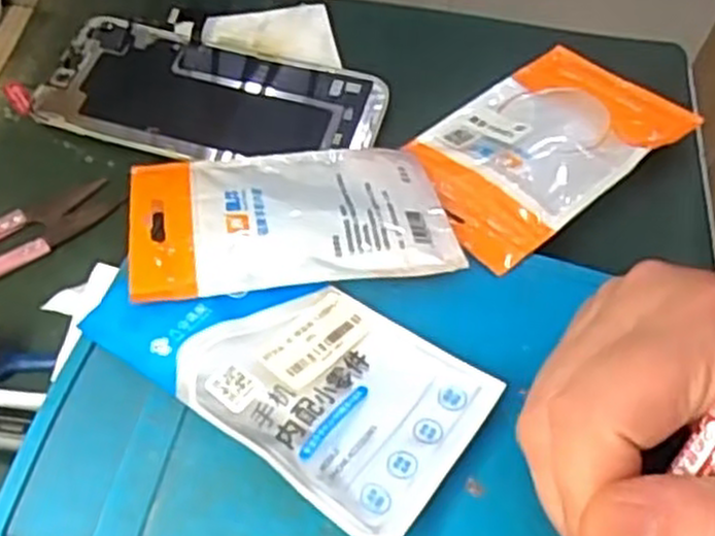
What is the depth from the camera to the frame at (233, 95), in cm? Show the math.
Edges: (53, 71), (374, 143)
Physical size across the line of sight ≈ 14.3 cm
Apparent size = √((374 − 53)² + (143 − 71)²) = 329 px
Focal length ≈ 810 px
Depth = focal length × physical size / apparent size = 810 × 14.3 / 329 = 35.2 cm
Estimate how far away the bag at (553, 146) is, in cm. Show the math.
Edges: (464, 250), (667, 99)
Physical size across the line of sight ≈ 10.4 cm
Apparent size = √((667 − 464)² + (250 − 99)²) = 253 px
Depth = focal length × physical size / apparent size = 810 × 10.4 / 253 = 33.3 cm
